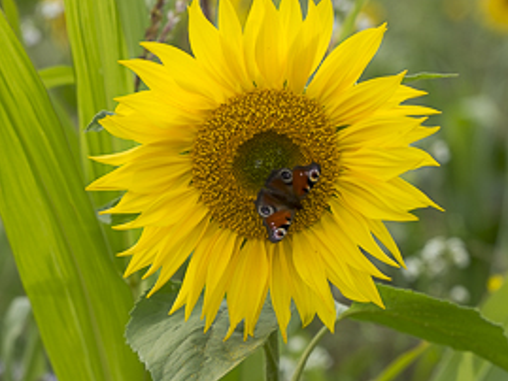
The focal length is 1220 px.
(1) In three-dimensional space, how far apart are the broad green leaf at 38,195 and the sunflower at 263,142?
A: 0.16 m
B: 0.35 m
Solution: A
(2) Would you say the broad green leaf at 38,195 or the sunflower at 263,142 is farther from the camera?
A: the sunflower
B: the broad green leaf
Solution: B
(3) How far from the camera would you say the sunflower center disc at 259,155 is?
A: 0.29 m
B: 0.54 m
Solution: B
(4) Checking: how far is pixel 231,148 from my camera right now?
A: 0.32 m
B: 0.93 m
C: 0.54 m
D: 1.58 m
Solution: C
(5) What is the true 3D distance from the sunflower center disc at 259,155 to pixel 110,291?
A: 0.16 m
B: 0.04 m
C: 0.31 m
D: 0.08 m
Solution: A
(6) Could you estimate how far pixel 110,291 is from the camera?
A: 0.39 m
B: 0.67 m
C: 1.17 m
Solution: B
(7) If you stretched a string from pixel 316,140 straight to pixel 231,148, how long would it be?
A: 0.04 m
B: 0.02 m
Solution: A
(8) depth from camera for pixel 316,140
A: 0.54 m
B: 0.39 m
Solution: A
